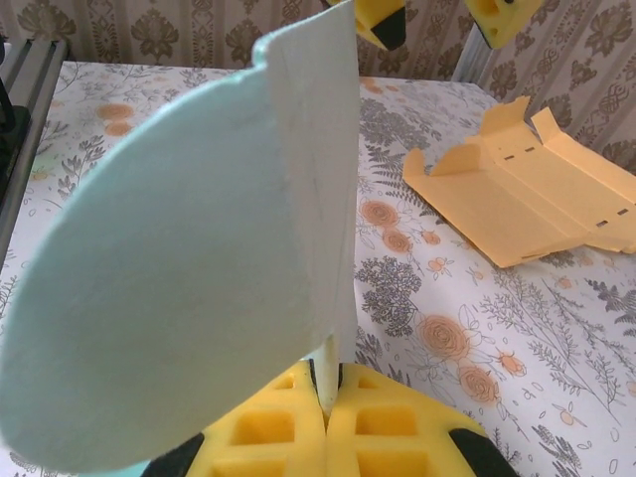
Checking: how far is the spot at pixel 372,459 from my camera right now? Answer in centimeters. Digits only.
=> 5.7
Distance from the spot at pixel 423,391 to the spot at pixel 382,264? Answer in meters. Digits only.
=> 0.117
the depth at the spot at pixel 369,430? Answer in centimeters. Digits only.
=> 7.0
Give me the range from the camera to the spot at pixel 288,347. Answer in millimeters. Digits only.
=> 62
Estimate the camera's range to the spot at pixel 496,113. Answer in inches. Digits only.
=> 21.0
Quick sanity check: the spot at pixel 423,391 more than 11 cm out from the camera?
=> yes
